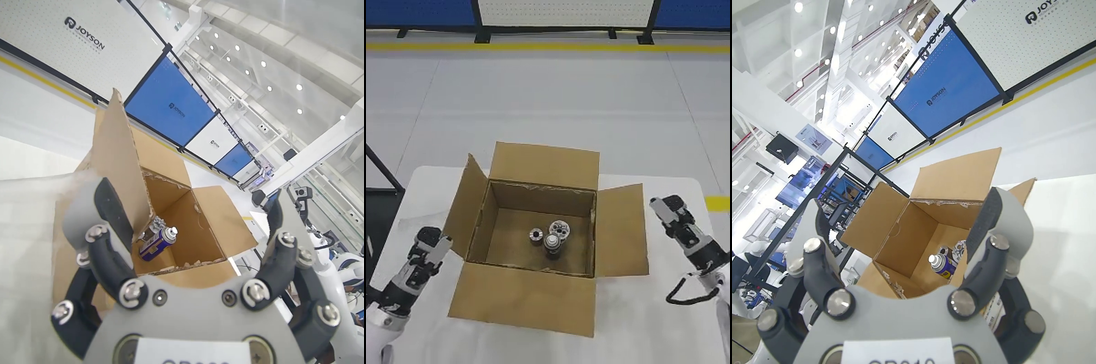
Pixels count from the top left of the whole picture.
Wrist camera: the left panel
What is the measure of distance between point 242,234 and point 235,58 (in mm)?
8690

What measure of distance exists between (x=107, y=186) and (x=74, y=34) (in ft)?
7.593

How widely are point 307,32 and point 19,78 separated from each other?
23.266 feet

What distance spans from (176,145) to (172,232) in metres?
3.165

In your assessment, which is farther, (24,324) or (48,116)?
(48,116)

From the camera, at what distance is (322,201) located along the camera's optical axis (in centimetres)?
623.8

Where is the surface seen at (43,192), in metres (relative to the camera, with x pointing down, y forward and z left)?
(0.023, 0.356, 0.293)

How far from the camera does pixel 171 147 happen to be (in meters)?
3.294

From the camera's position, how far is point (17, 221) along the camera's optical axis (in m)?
0.291

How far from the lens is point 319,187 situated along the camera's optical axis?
20.681ft

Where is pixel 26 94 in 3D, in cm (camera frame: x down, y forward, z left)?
(-74.4, 139.2, 132.7)

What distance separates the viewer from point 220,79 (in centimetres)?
691.9

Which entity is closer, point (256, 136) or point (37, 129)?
point (37, 129)

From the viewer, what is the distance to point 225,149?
167.22 inches

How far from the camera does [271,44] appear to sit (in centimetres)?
534.1

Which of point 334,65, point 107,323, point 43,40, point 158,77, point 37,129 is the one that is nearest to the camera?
point 107,323

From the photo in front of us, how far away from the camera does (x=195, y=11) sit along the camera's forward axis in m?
5.856

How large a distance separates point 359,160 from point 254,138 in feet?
13.366

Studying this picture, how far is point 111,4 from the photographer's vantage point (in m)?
1.510

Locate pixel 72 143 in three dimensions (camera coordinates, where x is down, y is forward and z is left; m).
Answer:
(-0.325, 1.439, 0.931)

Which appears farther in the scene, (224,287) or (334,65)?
(334,65)

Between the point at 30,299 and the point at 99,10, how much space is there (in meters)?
2.304

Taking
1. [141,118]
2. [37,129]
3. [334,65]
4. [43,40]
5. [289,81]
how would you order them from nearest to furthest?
[37,129], [43,40], [141,118], [334,65], [289,81]
